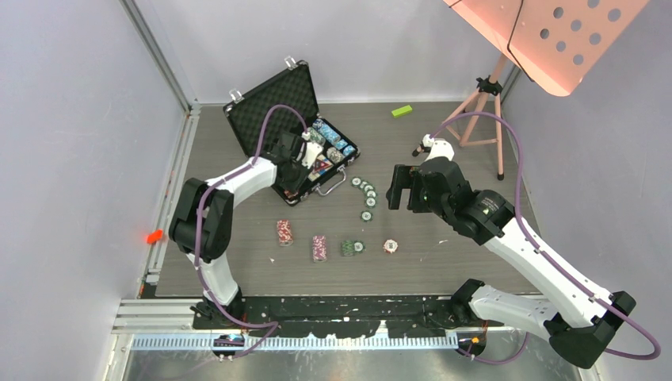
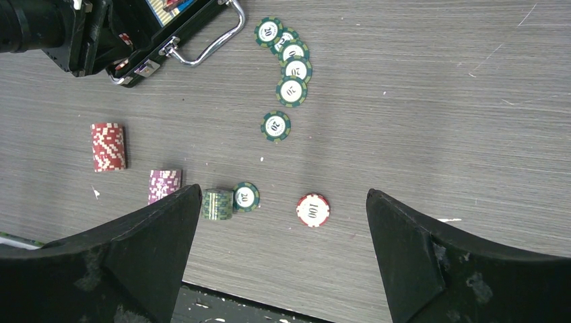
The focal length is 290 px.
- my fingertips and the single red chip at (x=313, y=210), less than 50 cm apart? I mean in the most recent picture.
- Yes
